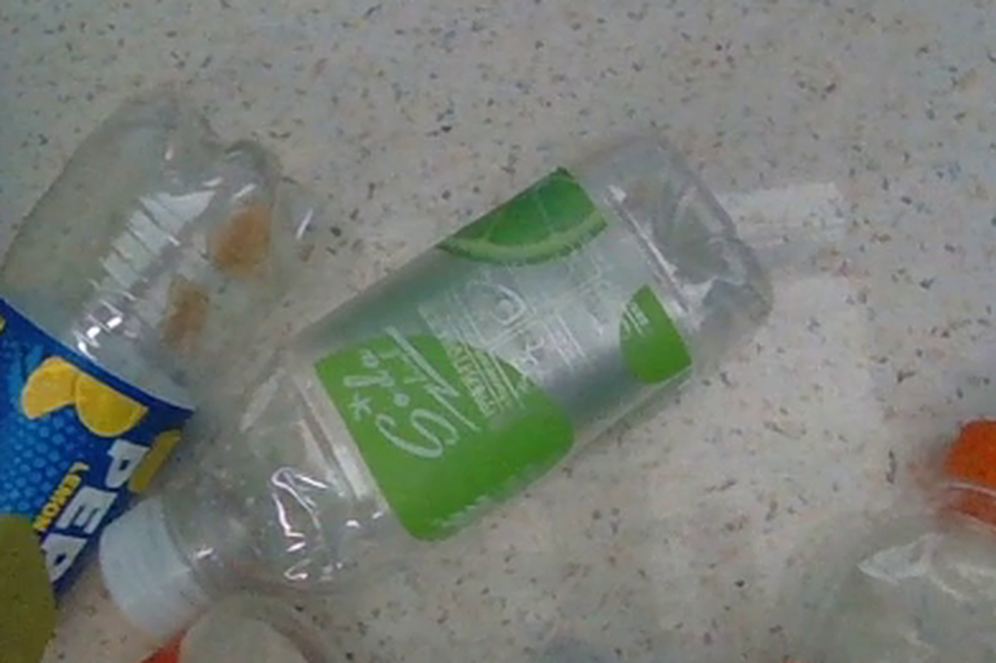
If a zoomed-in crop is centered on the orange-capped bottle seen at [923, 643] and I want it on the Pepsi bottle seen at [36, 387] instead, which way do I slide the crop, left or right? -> Left.
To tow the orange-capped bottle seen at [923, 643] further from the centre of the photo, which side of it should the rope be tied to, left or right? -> Right.
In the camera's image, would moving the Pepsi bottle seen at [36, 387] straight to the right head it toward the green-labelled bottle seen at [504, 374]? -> Yes.
